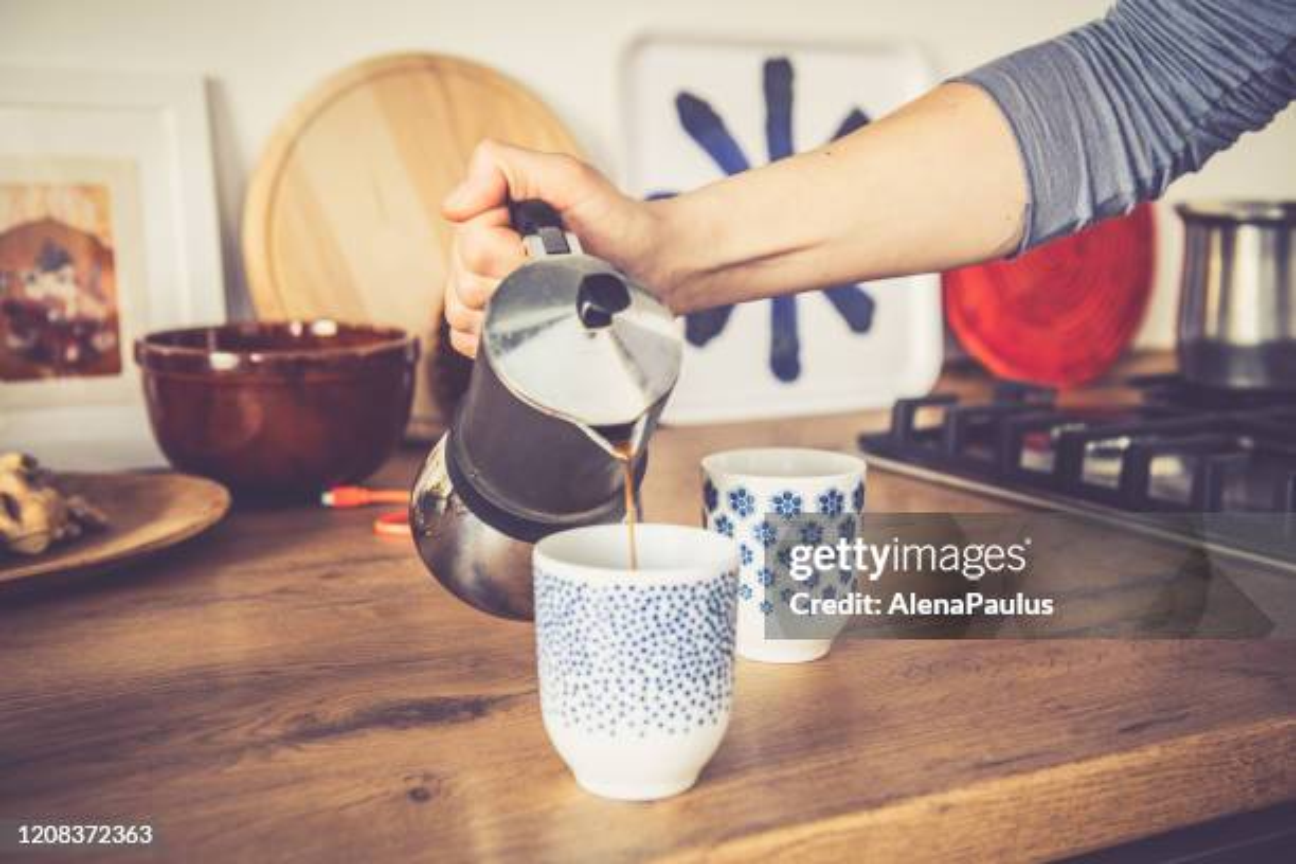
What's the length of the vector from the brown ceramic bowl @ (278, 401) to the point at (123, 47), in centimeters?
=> approximately 35.4 cm
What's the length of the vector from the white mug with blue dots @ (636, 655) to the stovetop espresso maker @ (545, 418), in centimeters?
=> approximately 14.6 cm
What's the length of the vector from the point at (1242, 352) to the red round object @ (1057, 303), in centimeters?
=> approximately 31.4 cm
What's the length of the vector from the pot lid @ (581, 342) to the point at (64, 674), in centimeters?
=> approximately 36.7 cm
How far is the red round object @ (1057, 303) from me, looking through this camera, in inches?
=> approximately 75.2 in
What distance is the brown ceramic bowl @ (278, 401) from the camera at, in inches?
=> approximately 50.9 in
